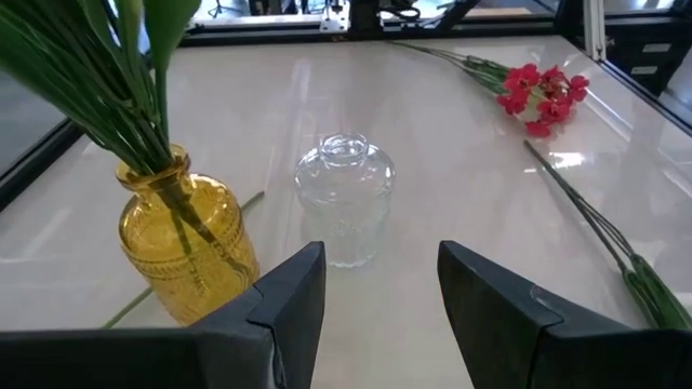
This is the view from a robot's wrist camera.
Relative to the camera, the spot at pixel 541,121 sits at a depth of 41.7 cm.
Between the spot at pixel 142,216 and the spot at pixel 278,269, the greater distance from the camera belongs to the spot at pixel 142,216.
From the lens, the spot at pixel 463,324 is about 8.8 cm away.
